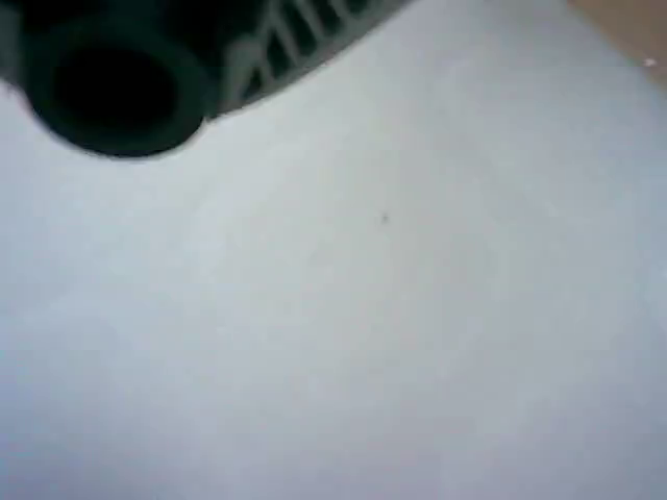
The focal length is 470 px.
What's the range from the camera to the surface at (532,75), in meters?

~0.185 m.

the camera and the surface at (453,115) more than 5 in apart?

Yes.

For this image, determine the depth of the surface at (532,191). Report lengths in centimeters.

~20.4 cm.

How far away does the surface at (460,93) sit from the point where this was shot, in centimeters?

~18.8 cm.

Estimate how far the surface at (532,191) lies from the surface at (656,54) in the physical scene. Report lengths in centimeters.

~6.7 cm.

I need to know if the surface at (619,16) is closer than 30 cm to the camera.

Yes.

